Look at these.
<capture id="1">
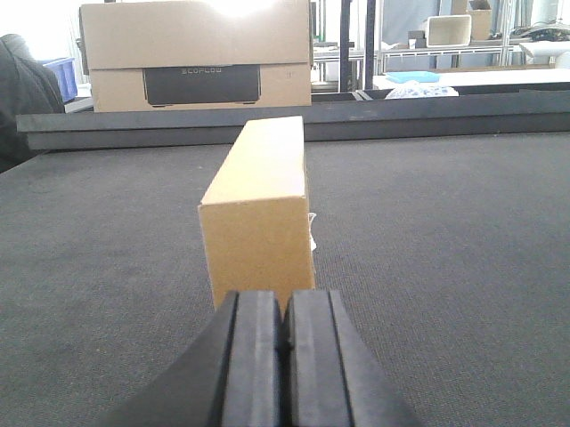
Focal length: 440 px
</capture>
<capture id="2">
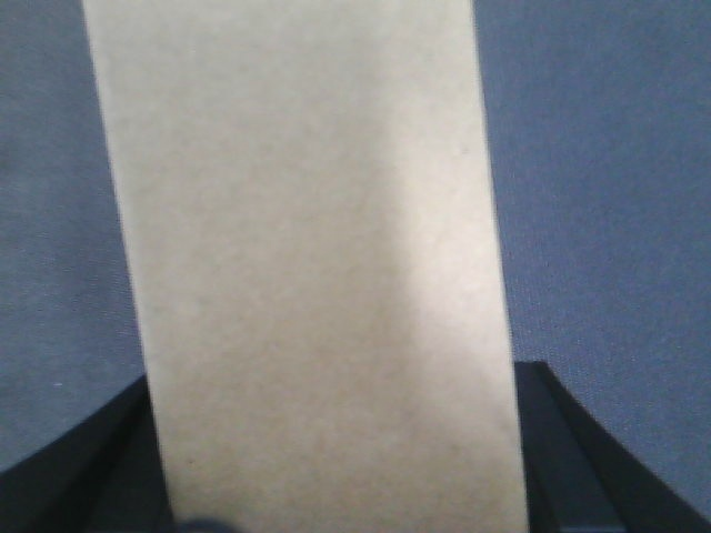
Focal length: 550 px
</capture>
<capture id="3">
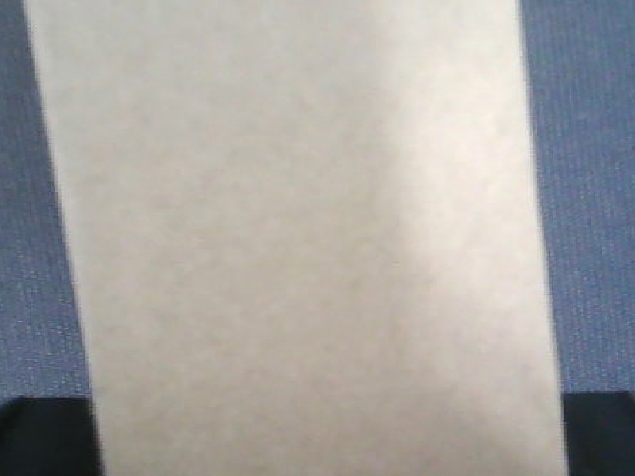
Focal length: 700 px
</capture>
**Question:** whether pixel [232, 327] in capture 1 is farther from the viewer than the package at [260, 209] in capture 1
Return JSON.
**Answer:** {"answer": false}

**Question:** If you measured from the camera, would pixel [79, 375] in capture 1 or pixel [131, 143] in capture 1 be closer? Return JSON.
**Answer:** {"answer": "pixel [79, 375] in capture 1"}

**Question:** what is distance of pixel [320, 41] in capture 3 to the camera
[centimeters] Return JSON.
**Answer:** {"answer_cm": 7.2}

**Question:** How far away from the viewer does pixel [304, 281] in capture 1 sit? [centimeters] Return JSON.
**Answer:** {"answer_cm": 22.7}

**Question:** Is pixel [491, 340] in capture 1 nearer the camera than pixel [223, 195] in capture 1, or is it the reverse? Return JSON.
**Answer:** {"answer": "pixel [223, 195] in capture 1"}

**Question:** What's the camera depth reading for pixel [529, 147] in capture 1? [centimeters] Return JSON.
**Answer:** {"answer_cm": 83.9}

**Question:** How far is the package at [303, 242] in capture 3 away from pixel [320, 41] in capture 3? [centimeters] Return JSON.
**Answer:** {"answer_cm": 2.1}

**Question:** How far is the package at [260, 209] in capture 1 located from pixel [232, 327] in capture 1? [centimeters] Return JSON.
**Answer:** {"answer_cm": 12.3}

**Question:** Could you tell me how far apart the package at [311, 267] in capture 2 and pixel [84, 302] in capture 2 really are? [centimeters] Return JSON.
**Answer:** {"answer_cm": 25.6}

